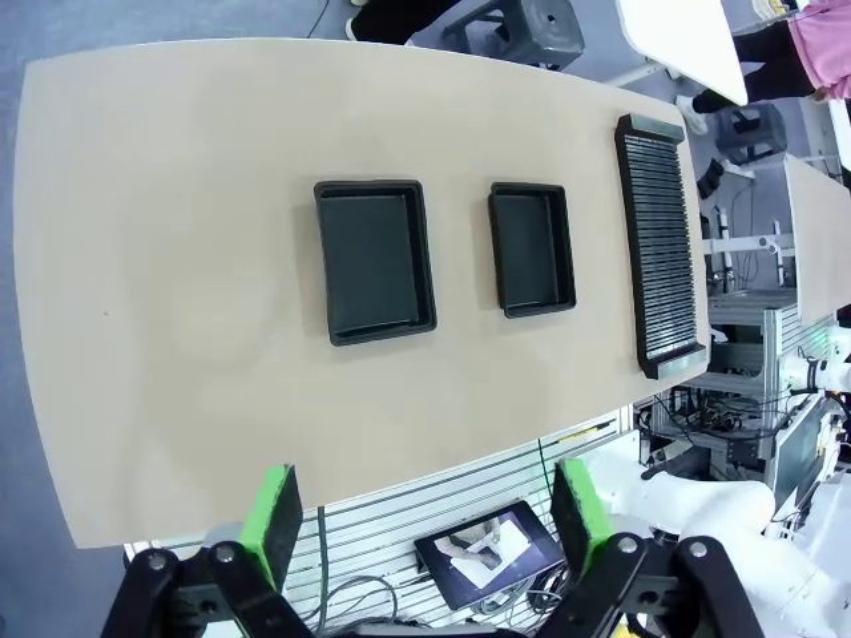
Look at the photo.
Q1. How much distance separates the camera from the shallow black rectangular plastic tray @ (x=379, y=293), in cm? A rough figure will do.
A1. 60

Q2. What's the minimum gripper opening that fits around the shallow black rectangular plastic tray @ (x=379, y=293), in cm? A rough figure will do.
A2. 13

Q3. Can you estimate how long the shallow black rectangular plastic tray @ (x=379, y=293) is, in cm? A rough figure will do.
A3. 19

